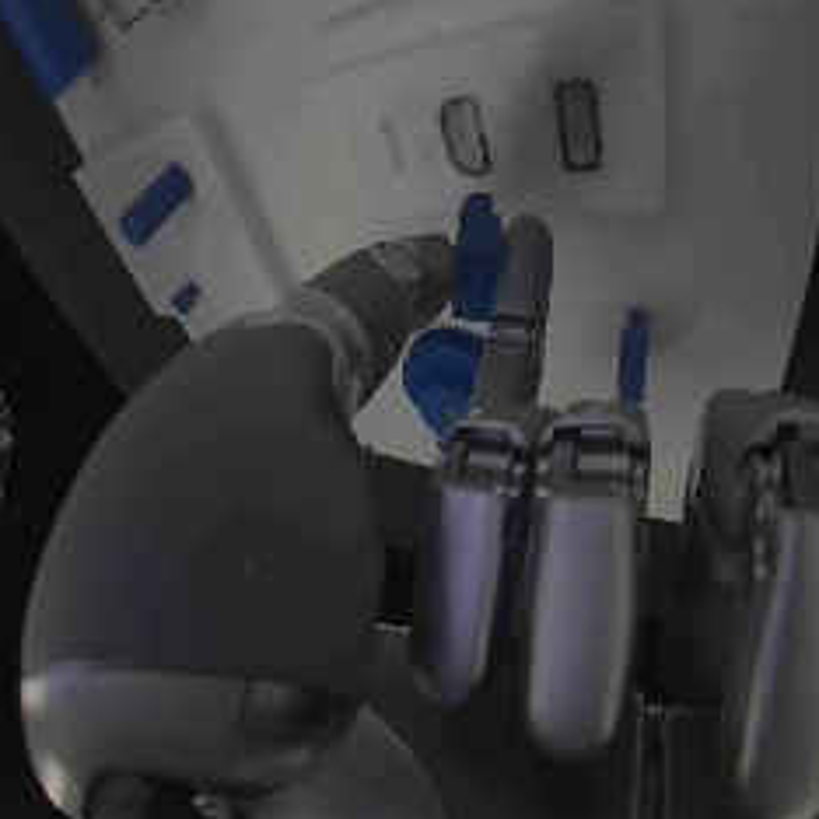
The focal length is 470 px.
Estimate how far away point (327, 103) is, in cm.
15.9
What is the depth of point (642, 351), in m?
0.153
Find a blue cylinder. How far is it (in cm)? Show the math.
Location: (173, 183)
Edge pixels: (126, 237), (187, 176)
Span in pixels = √((187 − 126)² + (237 − 176)²) = 86 px
Physical span ≈ 3.8 cm
Distance from the camera = focal length × physical span / span in pixels = 470 × 3.8 / 86 = 20.8 cm
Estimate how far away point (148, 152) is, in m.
0.214
